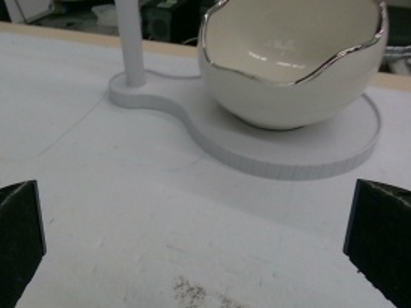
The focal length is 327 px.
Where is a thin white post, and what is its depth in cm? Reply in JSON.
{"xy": [131, 38], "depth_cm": 30.4}
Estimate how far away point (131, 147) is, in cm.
28.3
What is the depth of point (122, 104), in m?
0.330
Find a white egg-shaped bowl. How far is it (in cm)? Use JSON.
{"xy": [291, 68], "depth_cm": 29.5}
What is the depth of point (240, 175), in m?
0.253
